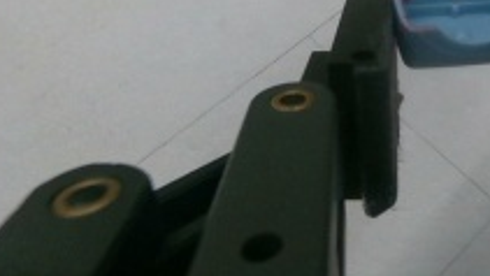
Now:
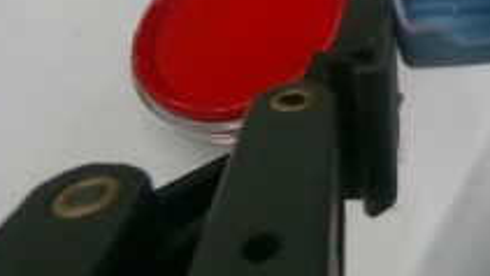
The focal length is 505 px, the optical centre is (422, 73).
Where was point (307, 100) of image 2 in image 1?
on the gripper
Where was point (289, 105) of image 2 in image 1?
on the gripper
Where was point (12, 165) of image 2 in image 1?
out of view
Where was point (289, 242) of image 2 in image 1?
on the gripper
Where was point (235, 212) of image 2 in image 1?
on the gripper
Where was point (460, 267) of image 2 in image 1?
out of view
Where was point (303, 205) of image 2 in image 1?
on the gripper
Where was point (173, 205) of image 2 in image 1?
on the gripper
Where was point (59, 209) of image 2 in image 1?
on the gripper
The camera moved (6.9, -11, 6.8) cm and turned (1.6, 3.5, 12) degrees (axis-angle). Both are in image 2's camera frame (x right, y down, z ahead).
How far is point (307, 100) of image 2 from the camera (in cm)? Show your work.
Match in image 1: it moves with the camera, so can't triangulate
Depth by eye ≈ 7.7 cm
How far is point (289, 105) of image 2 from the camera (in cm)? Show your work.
Match in image 1: it moves with the camera, so can't triangulate
Depth by eye ≈ 7.8 cm
